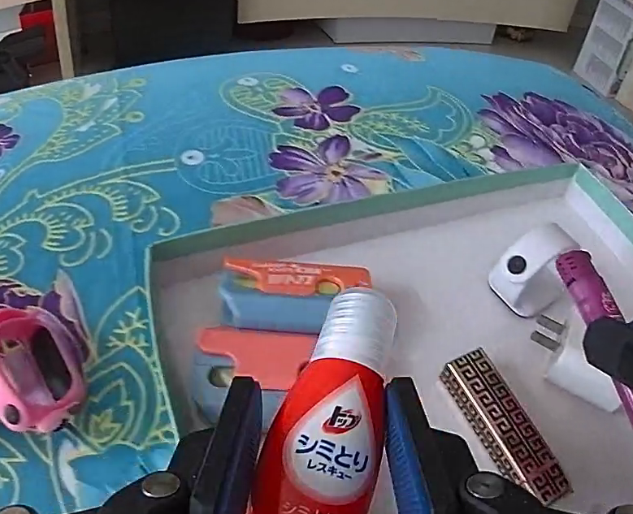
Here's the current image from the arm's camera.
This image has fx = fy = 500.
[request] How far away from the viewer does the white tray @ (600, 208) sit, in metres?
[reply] That's 0.307 metres.
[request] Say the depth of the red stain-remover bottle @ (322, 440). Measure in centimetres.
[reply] The depth is 10.5 centimetres.
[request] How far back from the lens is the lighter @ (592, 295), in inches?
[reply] Somewhere near 6.9 inches.
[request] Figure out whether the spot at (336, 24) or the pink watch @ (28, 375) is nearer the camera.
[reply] Looks like the pink watch @ (28, 375).
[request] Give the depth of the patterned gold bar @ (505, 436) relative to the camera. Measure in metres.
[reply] Somewhere near 0.190 metres.
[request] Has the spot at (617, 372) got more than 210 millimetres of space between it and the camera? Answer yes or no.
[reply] No
